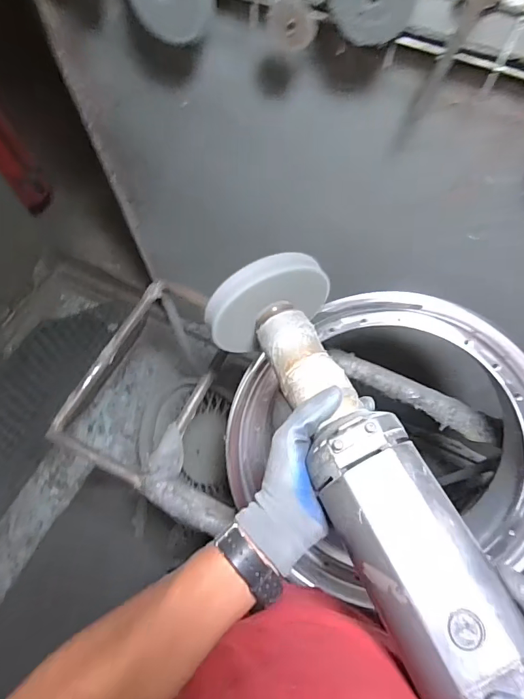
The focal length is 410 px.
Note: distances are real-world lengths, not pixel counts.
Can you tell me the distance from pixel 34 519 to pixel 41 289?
2.467 ft

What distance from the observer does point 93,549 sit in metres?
1.222

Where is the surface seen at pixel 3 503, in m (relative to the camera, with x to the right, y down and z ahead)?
(-0.753, 0.446, 1.273)

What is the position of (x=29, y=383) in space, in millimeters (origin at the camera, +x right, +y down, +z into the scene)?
(-726, 101, 1330)

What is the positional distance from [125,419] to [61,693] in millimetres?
1117

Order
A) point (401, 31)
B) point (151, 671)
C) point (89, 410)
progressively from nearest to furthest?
point (151, 671) < point (401, 31) < point (89, 410)

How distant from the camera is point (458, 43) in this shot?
390 millimetres

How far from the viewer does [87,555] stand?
3.983 ft

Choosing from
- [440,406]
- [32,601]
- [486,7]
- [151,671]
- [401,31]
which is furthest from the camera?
[32,601]

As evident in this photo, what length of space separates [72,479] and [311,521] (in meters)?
1.141

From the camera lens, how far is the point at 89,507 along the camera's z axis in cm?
126.4

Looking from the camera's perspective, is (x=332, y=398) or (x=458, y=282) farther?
(x=458, y=282)

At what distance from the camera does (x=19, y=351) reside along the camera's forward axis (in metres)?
1.440

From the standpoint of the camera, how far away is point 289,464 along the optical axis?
37.2 centimetres

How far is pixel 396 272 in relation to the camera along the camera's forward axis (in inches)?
31.76

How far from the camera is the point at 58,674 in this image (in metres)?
0.317

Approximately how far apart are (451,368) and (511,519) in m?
0.567

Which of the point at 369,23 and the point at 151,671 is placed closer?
the point at 151,671

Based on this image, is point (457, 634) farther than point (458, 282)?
No

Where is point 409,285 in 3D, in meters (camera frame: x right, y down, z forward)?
(0.295, -0.128, 0.809)

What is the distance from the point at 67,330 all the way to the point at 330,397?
132.1 cm

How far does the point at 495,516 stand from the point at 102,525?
1.064 m

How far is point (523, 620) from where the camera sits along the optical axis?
0.294 meters
